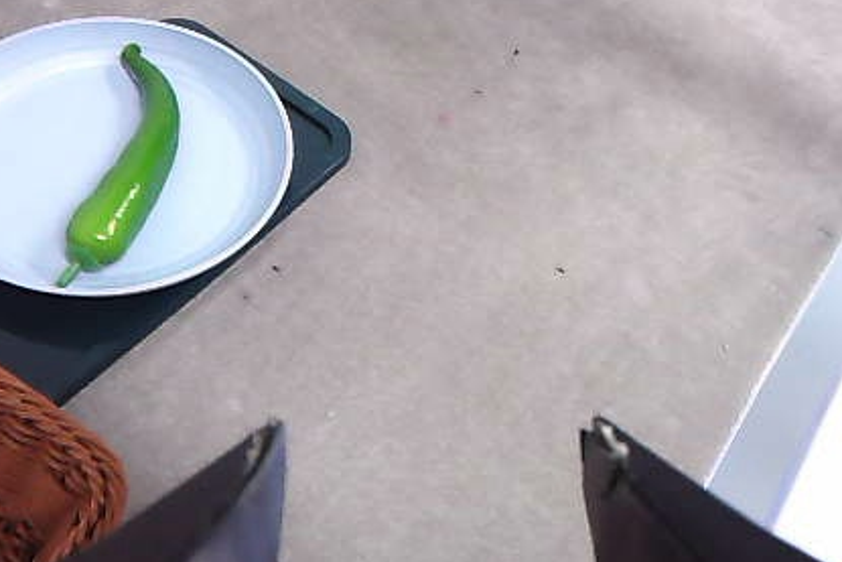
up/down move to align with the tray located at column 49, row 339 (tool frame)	down 0.126 m
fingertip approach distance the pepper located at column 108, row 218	0.351 m
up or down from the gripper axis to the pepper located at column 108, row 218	down
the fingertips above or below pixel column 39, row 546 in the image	above
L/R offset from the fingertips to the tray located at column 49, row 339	left 0.194 m
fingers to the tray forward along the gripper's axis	0.306 m
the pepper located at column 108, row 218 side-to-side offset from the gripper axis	left 0.174 m
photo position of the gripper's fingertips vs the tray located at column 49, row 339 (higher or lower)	lower
